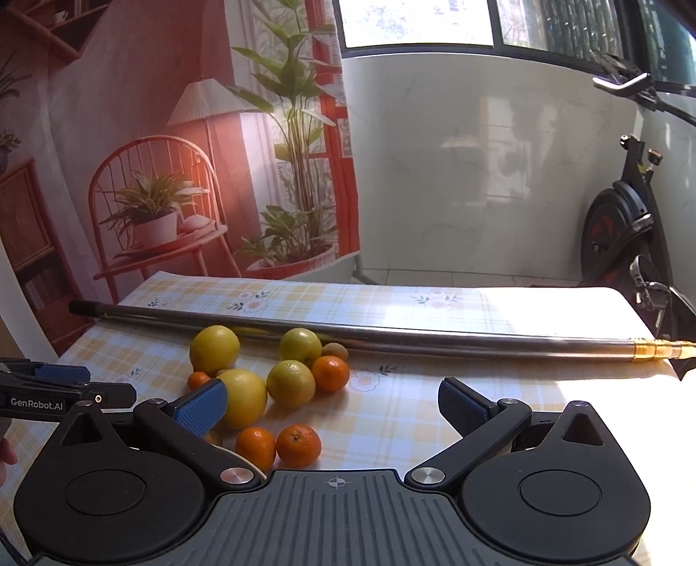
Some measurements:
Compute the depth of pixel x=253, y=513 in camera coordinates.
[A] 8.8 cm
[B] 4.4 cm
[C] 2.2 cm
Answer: B
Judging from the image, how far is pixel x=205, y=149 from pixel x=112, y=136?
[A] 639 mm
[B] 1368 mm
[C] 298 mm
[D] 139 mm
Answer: C
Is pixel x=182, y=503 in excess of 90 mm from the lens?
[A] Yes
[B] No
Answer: B
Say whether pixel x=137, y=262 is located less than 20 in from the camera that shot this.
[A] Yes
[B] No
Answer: B
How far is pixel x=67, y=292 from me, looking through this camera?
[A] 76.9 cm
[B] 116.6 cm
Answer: A
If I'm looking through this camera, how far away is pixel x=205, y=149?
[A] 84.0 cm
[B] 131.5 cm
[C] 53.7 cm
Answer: A
